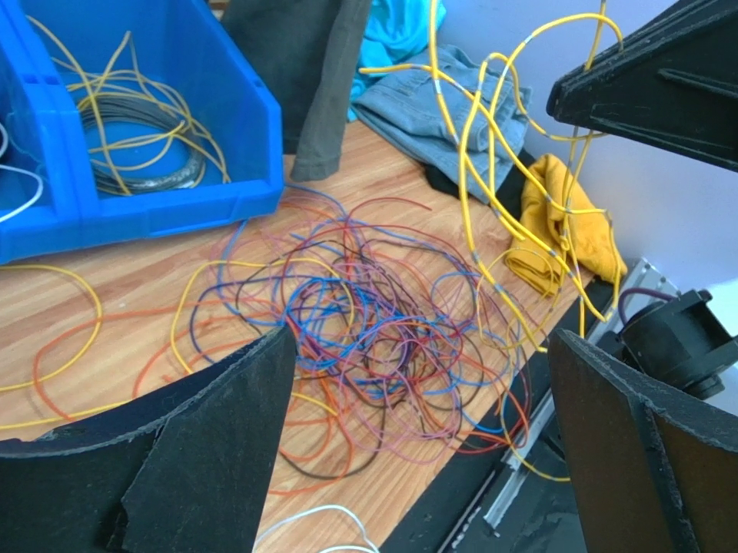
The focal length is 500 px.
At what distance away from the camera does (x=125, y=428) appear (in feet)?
0.261

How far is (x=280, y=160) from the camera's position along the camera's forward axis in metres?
0.428

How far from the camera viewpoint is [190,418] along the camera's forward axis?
0.087m

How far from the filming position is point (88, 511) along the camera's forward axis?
0.203 feet

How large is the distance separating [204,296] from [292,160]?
18.9cm

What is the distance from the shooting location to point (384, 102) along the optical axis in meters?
0.646

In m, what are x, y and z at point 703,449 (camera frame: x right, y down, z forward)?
(0.046, 0.024, 0.063)

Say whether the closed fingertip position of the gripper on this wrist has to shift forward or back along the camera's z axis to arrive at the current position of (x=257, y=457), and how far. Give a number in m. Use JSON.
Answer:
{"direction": "back", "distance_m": 0.030}

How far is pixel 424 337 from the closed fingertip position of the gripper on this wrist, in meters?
0.312

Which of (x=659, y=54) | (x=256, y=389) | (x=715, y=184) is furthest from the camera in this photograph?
(x=715, y=184)

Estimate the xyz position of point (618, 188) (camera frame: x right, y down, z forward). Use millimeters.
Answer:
(368, -130, 700)

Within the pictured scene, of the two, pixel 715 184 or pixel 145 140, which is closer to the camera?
pixel 145 140

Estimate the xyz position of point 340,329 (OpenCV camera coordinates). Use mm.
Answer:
(-23, 45, 435)

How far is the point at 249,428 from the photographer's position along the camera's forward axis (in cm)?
11.3

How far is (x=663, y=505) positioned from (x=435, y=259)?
470mm

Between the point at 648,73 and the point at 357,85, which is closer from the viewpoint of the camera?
the point at 648,73

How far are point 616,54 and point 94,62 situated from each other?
19.32 inches

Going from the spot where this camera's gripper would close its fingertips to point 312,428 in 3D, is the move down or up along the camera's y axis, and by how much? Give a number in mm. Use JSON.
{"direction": "down", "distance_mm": 92}

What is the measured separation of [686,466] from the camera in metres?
0.067

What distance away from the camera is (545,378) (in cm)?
49.0

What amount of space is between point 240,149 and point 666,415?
433 mm

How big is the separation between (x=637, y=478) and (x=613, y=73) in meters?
0.139

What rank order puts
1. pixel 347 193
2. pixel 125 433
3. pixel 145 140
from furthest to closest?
pixel 347 193, pixel 145 140, pixel 125 433

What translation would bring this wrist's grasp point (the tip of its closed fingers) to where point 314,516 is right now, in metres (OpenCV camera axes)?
(-0.051, 0.140, 0.189)

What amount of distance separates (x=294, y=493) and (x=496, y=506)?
161 mm

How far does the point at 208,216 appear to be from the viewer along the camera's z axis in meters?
0.418

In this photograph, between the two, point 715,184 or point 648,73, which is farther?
point 715,184
